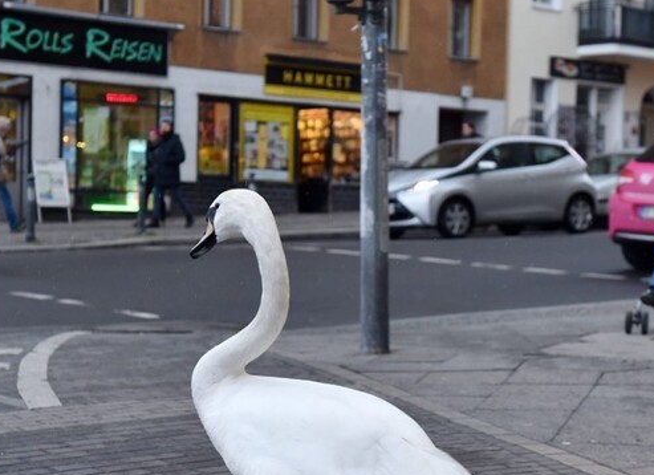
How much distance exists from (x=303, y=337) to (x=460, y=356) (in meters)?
1.72

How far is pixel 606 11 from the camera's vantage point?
3975 centimetres

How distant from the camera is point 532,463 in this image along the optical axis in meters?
6.88

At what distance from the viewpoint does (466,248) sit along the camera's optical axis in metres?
21.5

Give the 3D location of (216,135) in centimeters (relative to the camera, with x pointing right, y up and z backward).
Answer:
(-224, 206, -3220)

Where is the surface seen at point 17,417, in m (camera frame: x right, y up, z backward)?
(-1.53, -0.89, -7.80)

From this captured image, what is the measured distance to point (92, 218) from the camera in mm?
29917

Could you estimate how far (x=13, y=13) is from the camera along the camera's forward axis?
1119 inches

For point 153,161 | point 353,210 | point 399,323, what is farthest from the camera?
point 353,210

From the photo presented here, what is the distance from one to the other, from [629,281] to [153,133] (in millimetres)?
11950

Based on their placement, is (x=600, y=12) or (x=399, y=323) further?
(x=600, y=12)

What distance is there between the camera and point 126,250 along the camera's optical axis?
2213cm

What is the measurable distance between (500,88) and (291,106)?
22.2 ft

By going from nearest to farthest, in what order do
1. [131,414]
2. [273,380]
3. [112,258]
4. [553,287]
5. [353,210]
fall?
[273,380] < [131,414] < [553,287] < [112,258] < [353,210]

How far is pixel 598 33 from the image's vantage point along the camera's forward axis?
130 feet

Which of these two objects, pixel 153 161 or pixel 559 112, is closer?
pixel 153 161

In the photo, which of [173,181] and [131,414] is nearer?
[131,414]

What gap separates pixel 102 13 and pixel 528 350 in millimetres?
20944

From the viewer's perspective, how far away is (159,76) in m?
31.0

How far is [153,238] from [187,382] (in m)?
15.0

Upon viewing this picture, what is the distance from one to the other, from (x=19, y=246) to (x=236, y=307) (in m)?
8.48

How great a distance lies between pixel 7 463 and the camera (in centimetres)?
663

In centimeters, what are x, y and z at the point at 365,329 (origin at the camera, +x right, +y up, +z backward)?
(25, -61, -1049)
